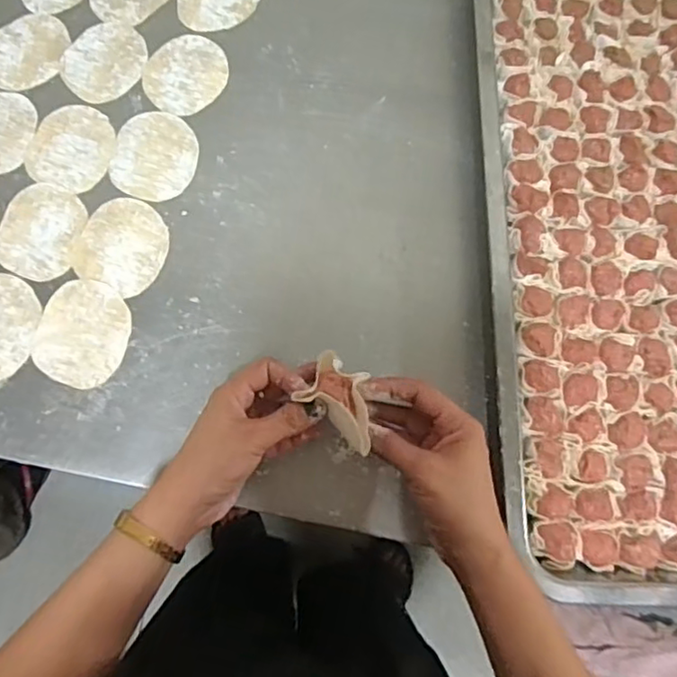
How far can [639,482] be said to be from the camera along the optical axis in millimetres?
467

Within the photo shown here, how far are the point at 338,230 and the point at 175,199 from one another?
0.146 meters

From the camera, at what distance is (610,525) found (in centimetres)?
46.6

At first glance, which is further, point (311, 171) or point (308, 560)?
point (308, 560)

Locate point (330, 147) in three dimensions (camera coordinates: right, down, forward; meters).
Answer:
(-0.008, -0.173, 0.547)

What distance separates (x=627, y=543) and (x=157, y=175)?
463 mm

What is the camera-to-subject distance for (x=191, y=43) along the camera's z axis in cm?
55.3

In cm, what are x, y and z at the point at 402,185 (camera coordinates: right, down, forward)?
(5.6, -13.7, 54.5)

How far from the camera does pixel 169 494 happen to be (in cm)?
40.4

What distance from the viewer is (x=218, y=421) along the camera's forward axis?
1.391ft

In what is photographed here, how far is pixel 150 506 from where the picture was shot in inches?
15.69

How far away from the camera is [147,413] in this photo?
0.496 m

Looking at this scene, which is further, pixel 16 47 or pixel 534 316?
pixel 16 47

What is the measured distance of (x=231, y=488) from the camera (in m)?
0.419

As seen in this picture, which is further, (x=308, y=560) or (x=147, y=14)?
(x=308, y=560)

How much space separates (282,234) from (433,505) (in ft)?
0.824

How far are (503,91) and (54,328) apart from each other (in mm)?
431

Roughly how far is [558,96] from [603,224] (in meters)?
0.120

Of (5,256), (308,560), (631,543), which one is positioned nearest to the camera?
(631,543)

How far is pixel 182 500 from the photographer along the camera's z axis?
15.94 inches

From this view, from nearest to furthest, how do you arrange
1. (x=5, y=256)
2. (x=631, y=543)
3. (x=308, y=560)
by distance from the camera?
(x=631, y=543)
(x=5, y=256)
(x=308, y=560)

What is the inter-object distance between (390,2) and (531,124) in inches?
7.54

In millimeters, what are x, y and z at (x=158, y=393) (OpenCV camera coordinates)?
(-145, 42, 498)
